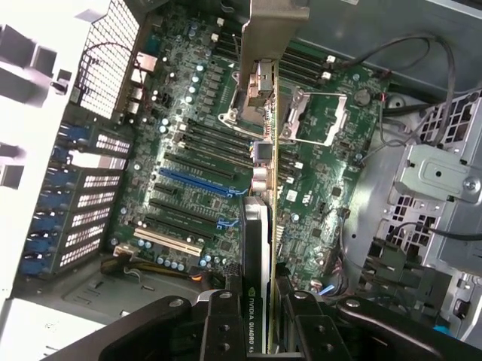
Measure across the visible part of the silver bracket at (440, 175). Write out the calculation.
True size ≈ 5.0 cm
Opposite edges: (435, 198), (446, 151)
Apparent size = √((446 − 435)² + (198 − 151)²) = 48 px
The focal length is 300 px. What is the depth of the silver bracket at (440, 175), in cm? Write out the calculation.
Depth = focal length × true size / apparent size = 300 × 5.0 / 48 = 31.2 cm
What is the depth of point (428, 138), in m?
0.370
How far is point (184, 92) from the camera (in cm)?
37.4
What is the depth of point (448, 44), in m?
0.283
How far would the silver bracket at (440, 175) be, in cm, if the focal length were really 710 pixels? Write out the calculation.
Depth = focal length × true size / apparent size = 710 × 5.0 / 48 = 74.0 cm
